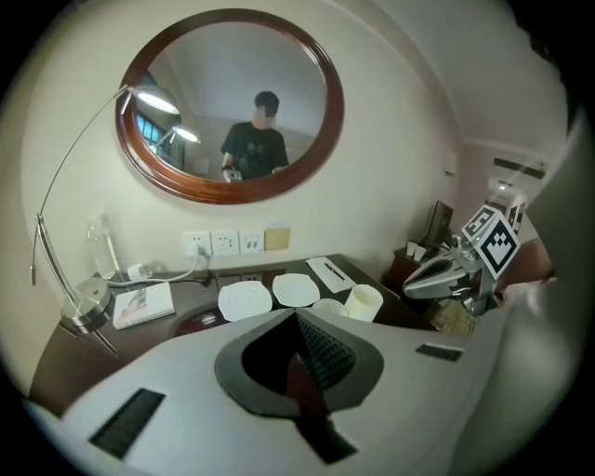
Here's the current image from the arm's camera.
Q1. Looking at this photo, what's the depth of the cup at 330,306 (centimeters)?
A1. Approximately 28.2cm.

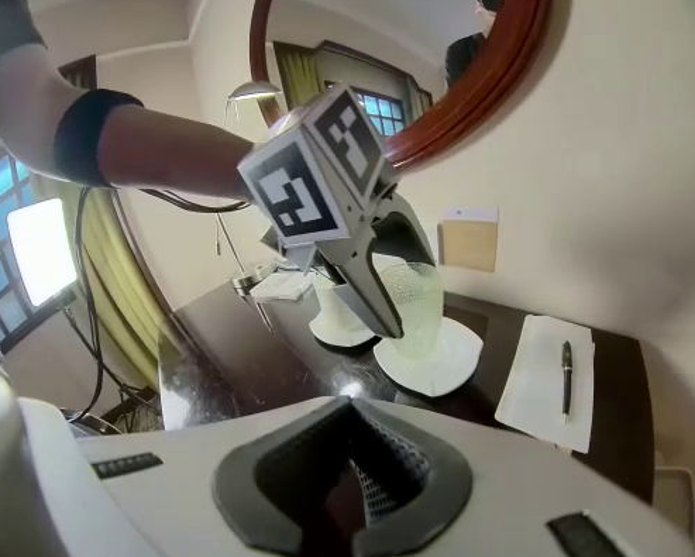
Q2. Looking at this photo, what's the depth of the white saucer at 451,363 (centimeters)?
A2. Approximately 25.6cm.

